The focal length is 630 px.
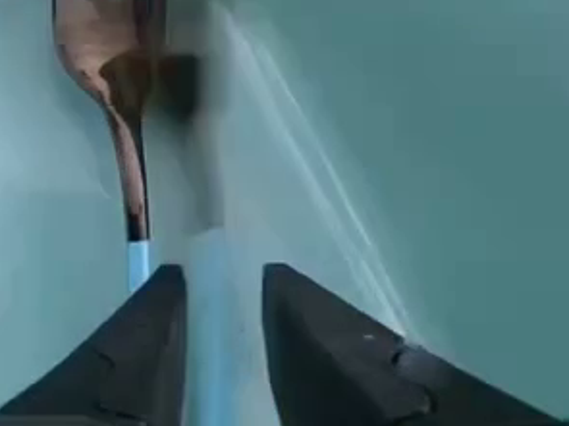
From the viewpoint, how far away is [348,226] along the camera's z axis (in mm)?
163

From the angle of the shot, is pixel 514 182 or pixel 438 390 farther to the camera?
pixel 514 182

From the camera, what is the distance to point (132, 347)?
0.234 ft

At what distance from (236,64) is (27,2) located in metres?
0.05

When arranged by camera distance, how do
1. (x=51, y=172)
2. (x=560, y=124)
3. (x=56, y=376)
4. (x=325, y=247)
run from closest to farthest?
1. (x=56, y=376)
2. (x=560, y=124)
3. (x=51, y=172)
4. (x=325, y=247)

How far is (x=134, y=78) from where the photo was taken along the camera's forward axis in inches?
5.06

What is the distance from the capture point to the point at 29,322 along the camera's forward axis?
0.14 meters

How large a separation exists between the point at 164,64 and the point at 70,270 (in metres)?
0.05

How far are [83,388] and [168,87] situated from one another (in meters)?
0.10

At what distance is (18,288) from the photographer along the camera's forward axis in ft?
0.45

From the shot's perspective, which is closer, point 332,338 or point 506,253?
point 332,338

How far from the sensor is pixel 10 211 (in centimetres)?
13.6

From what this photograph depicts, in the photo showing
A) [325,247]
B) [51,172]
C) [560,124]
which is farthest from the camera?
[325,247]

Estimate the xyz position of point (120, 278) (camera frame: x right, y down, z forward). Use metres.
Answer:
(-0.039, 0.016, 0.145)

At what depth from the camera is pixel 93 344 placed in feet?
0.23

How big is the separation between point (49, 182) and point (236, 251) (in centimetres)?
4.8

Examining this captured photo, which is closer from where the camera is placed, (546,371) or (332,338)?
(332,338)

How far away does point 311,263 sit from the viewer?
161 mm

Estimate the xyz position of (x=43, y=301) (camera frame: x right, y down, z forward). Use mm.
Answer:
(-56, 21, 138)

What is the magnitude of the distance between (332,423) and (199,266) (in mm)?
75

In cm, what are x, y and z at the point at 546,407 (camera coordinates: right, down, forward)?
(5.6, 4.3, 15.2)

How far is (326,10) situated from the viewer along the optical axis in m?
0.14
